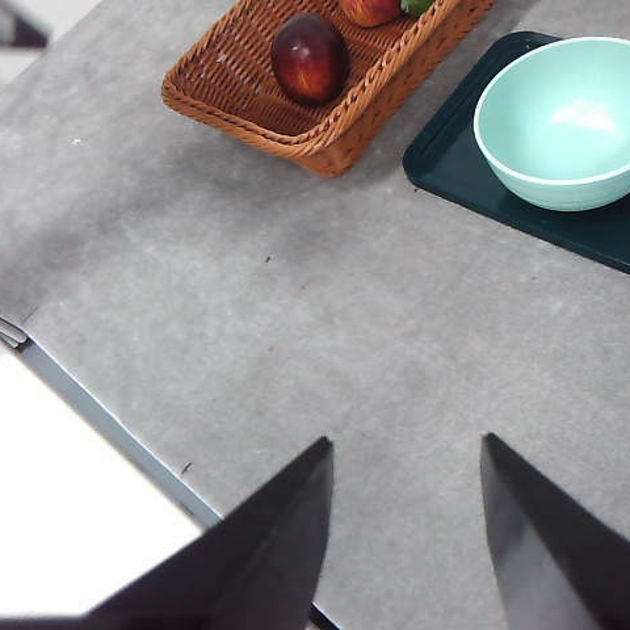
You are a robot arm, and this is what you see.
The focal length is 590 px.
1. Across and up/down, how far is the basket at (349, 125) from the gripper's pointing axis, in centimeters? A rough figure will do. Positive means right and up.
[-4, 4]
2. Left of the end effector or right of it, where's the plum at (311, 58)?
left
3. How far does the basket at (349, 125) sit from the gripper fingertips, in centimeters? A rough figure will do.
33
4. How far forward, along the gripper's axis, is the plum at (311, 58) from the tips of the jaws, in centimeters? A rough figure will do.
39
